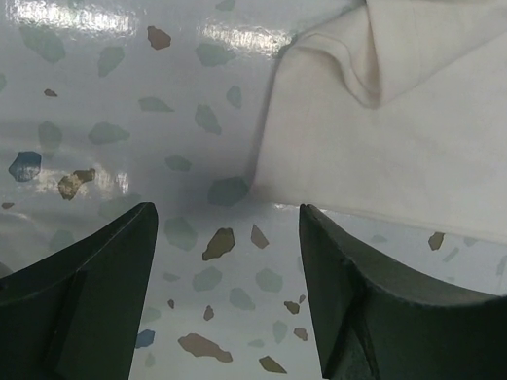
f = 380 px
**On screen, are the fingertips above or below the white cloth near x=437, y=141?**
In the photo, the fingertips are below the white cloth near x=437, y=141.

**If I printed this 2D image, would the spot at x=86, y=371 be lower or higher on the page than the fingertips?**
In the 2D image, the spot at x=86, y=371 appears lower than the fingertips.

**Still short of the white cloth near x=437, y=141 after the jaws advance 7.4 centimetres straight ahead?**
No.

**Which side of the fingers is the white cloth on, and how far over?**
That's 10.4 centimetres to the right.

